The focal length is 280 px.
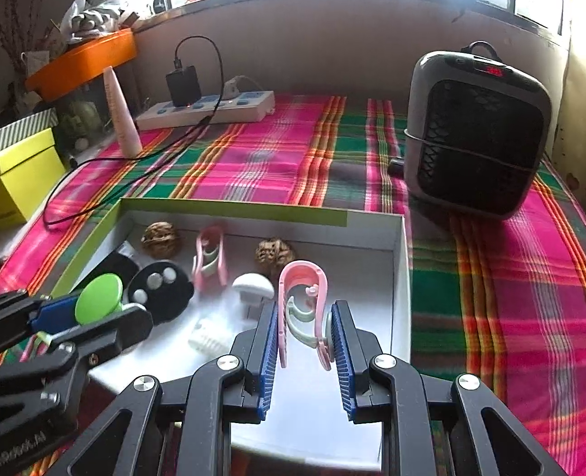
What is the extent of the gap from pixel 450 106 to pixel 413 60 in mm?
342

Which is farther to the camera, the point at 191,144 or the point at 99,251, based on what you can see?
the point at 191,144

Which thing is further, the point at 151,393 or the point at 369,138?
the point at 369,138

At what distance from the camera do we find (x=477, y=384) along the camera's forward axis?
0.195 ft

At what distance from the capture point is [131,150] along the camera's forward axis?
0.349 m

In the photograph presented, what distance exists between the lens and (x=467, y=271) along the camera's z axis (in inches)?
6.84

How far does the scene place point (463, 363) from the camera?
0.428ft

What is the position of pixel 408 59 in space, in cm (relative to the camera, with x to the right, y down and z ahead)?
(20.4, -32.0, 39.0)

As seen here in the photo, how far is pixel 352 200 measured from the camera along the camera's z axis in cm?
23.7

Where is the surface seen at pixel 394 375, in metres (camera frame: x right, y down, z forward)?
(0.029, 0.040, 0.070)

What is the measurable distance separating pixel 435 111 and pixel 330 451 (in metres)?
0.221

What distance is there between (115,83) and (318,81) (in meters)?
0.353

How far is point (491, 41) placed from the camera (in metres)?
0.310

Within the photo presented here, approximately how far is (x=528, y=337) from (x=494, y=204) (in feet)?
0.358

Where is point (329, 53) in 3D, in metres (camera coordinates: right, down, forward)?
(0.064, -0.335, 0.420)

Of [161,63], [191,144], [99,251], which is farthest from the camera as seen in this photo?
[161,63]

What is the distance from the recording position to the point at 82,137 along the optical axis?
0.435 metres

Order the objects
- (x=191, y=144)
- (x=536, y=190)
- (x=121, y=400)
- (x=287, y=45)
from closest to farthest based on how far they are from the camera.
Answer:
(x=121, y=400) → (x=536, y=190) → (x=191, y=144) → (x=287, y=45)

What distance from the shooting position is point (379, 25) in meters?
0.363

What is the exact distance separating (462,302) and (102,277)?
0.217 metres

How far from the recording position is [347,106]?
396 mm

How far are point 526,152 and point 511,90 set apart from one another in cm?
4.7

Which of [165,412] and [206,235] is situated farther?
[206,235]
